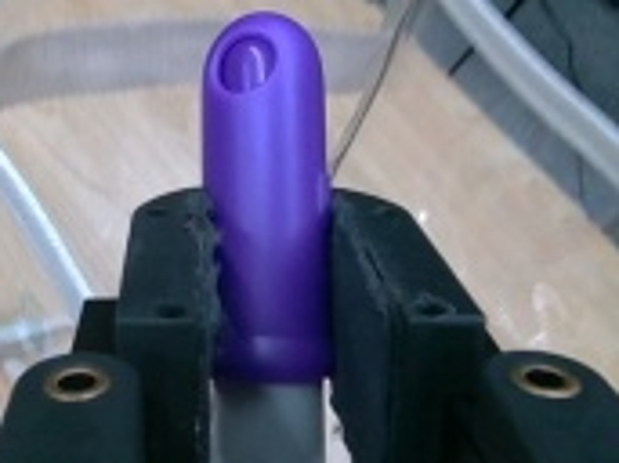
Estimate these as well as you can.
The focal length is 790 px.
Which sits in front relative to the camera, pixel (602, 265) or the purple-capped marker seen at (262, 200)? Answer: purple-capped marker seen at (262, 200)
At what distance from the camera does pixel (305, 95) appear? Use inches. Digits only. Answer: 4.4
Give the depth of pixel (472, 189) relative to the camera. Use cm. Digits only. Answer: 47.9
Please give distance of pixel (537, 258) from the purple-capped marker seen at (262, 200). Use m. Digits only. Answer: 0.383
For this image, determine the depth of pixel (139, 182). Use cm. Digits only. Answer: 41.5
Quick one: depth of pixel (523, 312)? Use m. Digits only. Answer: 0.440
